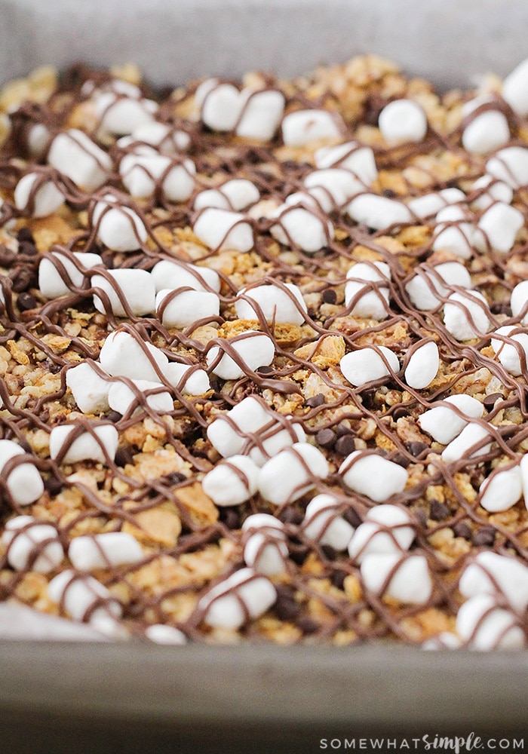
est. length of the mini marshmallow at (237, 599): 0.013 meters.
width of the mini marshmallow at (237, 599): 0.008 meters.
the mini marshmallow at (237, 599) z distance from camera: 0.222 meters.
